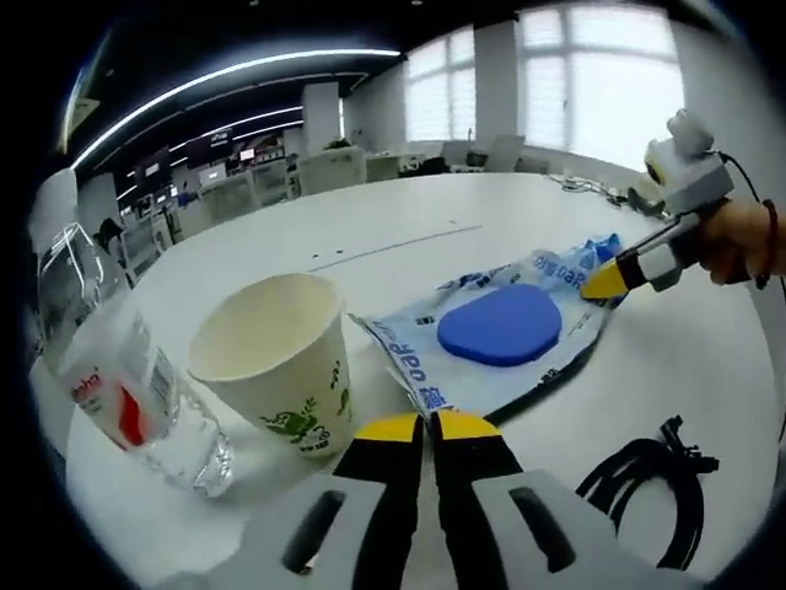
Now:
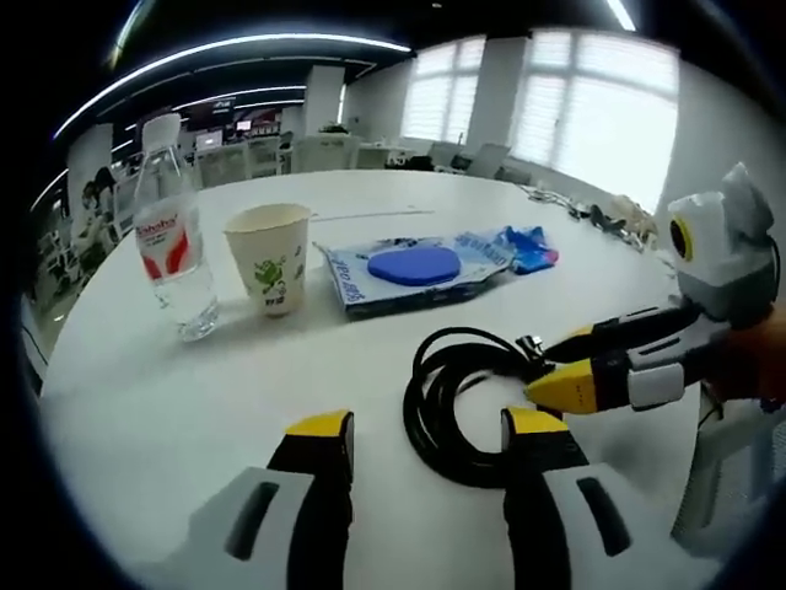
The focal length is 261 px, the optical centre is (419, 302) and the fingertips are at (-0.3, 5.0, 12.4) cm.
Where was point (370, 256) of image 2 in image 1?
[436, 317]
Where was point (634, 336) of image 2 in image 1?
out of view
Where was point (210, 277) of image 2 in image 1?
[201, 411]
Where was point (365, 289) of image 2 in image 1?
[452, 392]
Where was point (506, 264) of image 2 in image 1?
[608, 302]
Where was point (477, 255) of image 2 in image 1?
[570, 289]
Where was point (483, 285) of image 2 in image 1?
[595, 341]
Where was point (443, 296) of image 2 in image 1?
[559, 377]
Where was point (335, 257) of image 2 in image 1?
[391, 336]
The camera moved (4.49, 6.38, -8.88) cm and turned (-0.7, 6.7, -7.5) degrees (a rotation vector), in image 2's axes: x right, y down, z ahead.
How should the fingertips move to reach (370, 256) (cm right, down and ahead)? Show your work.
Match in image 1: (436, 317)
Lens distortion: small
Without the rotation = (436, 317) rotated by (0.7, -6.7, 7.5) degrees = (404, 314)
Disparity in y = 314 - 256 = 58 px
Pixels from centre = 314 - 302 = 12 px
Depth = (focal length · move down - pixels from centre · move ahead) / disparity = (261 · 6.38 - 12 · (-8.88)) / 58 = (1665.18 - (-106.56)) / 58 = 1771.74 / 58 = 30.5 cm
Right of the camera ≈ -5.9 cm
Down from the camera ≈ -5.6 cm
Offset = (right, down, depth) - fingertips = (-5.9, -5.6, 30.5) - (-0.3, 5.0, 12.4) = (-5.6, -10.6, 18.1) cm
Between the fingers? no
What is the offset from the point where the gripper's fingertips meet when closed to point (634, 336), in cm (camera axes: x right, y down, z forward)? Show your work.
Match in image 1: out of view, so can't triangulate
Estimated depth ≈ 13.7 cm
Right of the camera ≈ 15.3 cm
Down from the camera ≈ 2.4 cm
Offset = (right, down, depth) - fingertips = (15.3, 2.4, 13.7) - (-0.3, 5.0, 12.4) = (15.6, -2.6, 1.3) cm
Between the fingers? no
